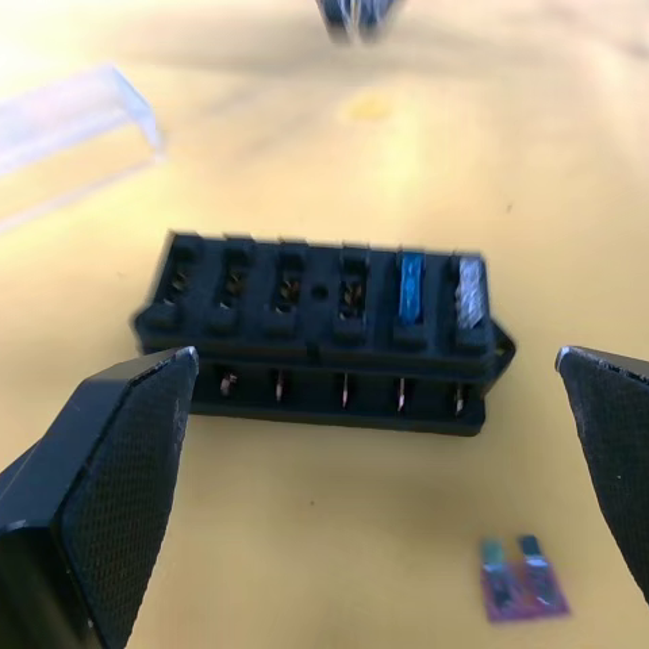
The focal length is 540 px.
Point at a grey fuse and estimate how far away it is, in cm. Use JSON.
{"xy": [471, 290], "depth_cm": 13.4}
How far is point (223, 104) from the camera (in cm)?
22.9
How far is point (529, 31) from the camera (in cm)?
26.0
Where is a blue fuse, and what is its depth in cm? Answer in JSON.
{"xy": [417, 287], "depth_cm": 13.4}
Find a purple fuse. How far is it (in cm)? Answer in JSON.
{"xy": [514, 583], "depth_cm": 12.2}
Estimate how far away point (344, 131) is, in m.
0.218
